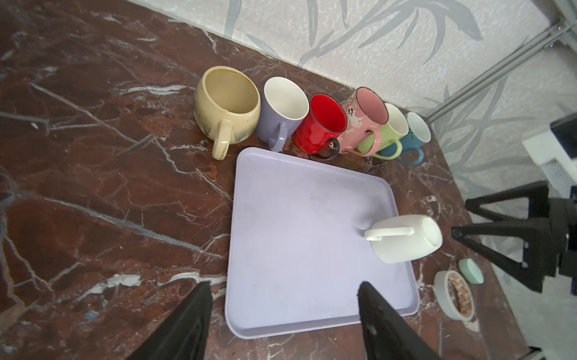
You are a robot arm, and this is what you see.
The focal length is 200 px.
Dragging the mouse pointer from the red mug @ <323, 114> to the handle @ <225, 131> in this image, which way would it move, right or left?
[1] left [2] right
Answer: 1
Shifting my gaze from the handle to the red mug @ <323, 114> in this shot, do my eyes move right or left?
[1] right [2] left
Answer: 1
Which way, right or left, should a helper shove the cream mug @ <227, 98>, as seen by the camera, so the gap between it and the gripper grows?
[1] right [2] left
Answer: 2
